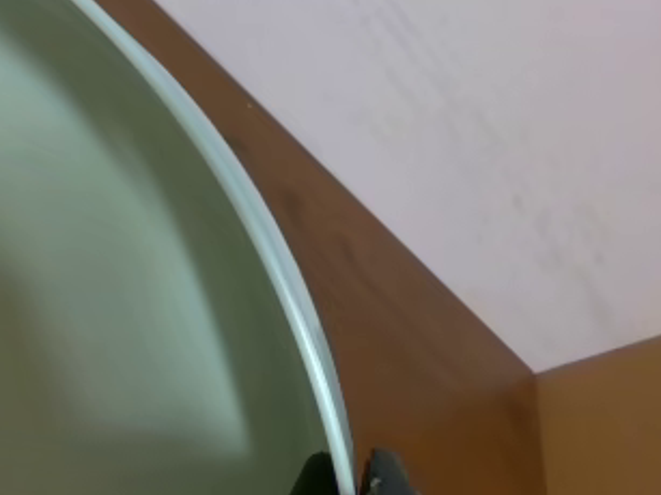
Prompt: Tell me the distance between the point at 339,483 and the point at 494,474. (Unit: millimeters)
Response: Around 712 millimeters.

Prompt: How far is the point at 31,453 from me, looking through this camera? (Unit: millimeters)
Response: Its depth is about 116 millimeters.

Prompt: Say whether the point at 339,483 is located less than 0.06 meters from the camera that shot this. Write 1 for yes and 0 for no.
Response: 0

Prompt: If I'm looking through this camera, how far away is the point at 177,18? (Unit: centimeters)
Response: 60.0 centimeters, roughly.

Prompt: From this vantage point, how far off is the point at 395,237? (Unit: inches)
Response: About 30.5 inches from the camera.

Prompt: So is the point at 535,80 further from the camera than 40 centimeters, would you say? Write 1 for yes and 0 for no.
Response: 1

